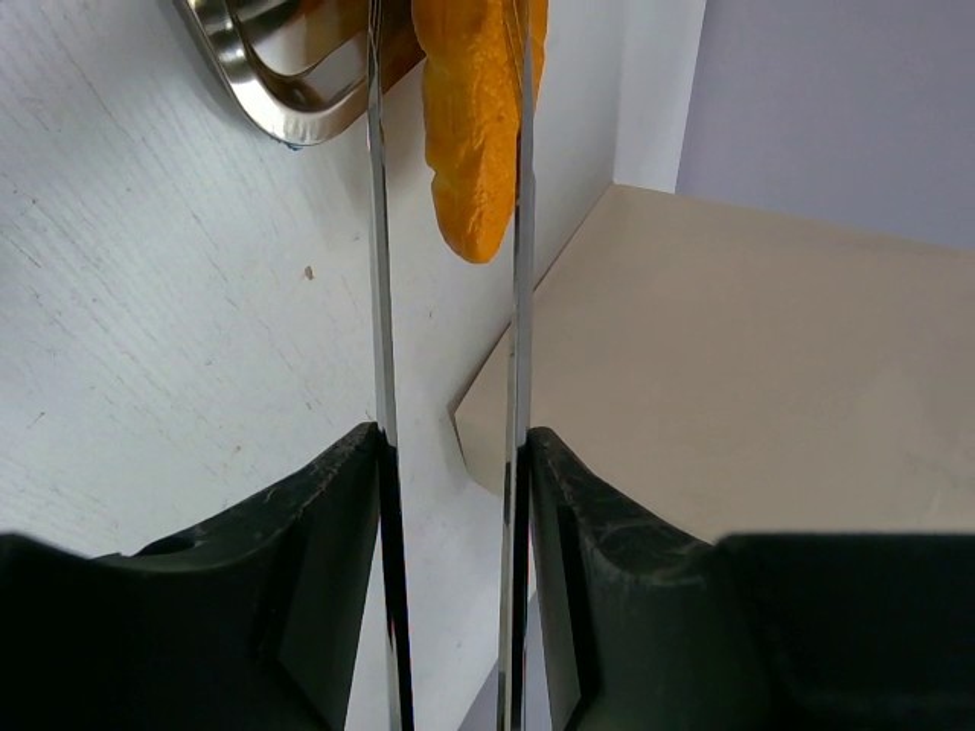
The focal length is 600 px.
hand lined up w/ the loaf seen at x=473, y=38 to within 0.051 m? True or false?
True

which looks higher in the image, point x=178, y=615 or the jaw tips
The jaw tips

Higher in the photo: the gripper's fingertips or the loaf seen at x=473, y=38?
The loaf seen at x=473, y=38

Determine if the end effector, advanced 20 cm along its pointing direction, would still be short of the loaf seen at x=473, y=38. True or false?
False

